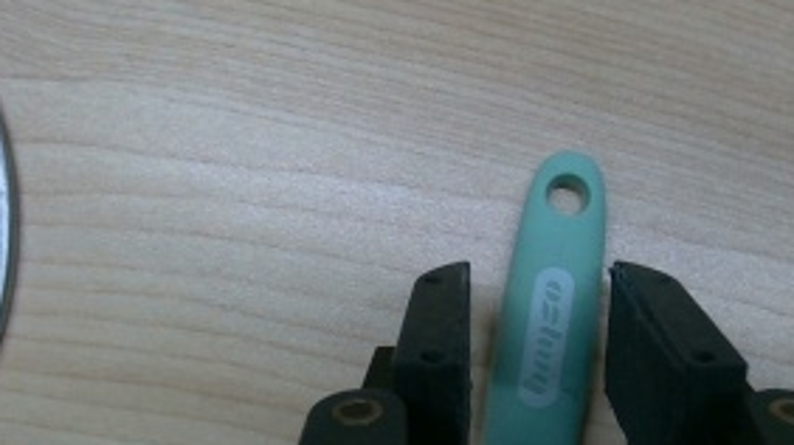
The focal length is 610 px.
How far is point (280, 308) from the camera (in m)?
0.120
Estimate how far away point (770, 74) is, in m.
0.120
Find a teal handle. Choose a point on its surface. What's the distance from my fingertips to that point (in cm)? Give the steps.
Where the fingertips would meet: at (537, 308), depth ~ 11.2 cm
Teal handle: at (542, 378), depth ~ 9.2 cm
Forward = object depth - fingertip depth = 9.2 - 11.2 = -2.0 cm
Right of the fingertips ~ -0.1 cm
Down from the fingertips ~ 0.9 cm
Distance = sqrt(forward**2 + right**2 + down**2) = sqrt((-2.0)**2 + (-0.1)**2 + 0.9**2) = 2.2 cm
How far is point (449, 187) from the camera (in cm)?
12.0
